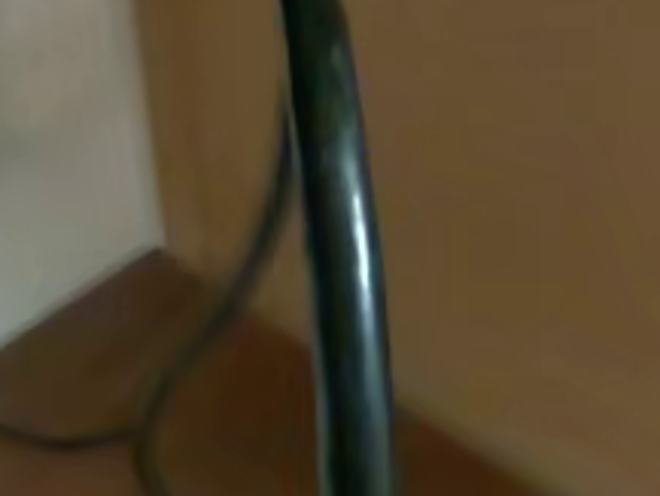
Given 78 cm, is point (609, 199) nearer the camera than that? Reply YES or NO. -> YES.
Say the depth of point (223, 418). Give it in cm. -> 63.9 cm.
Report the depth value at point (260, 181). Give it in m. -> 0.655 m.
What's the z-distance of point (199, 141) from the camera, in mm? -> 673 mm.
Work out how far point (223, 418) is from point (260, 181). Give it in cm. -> 15.7 cm.
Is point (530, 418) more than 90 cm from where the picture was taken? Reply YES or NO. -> NO.
